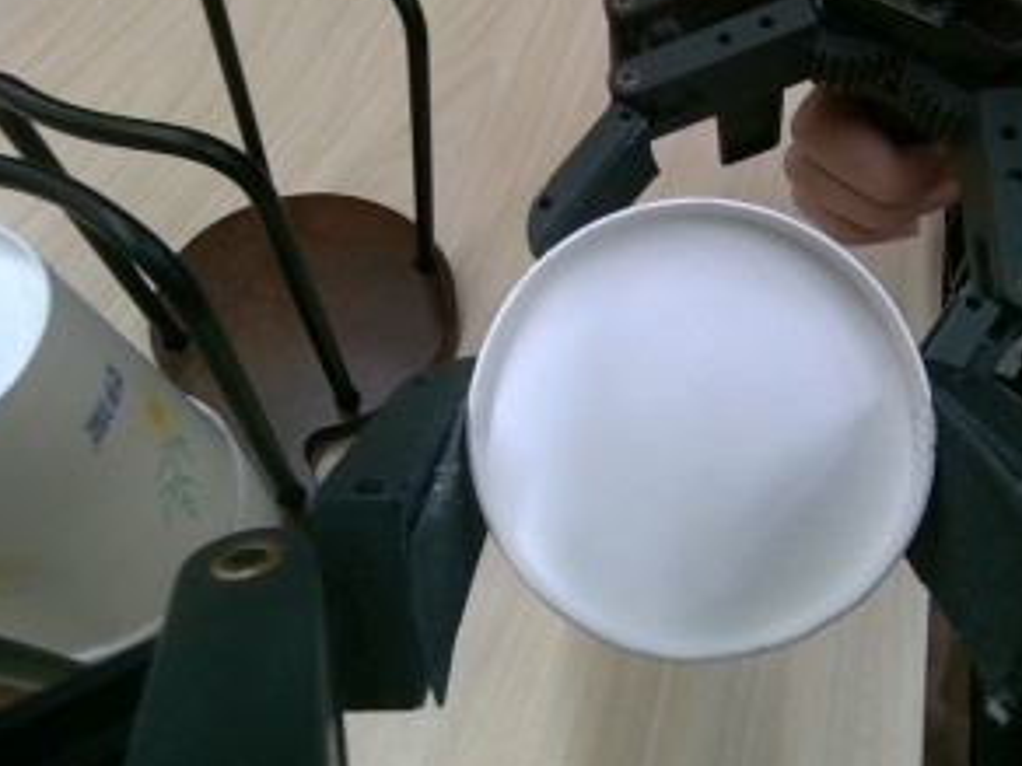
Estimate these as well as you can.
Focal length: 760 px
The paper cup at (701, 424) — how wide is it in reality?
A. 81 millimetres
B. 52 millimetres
B
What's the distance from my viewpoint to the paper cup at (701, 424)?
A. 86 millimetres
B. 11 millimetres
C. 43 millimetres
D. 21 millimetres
A
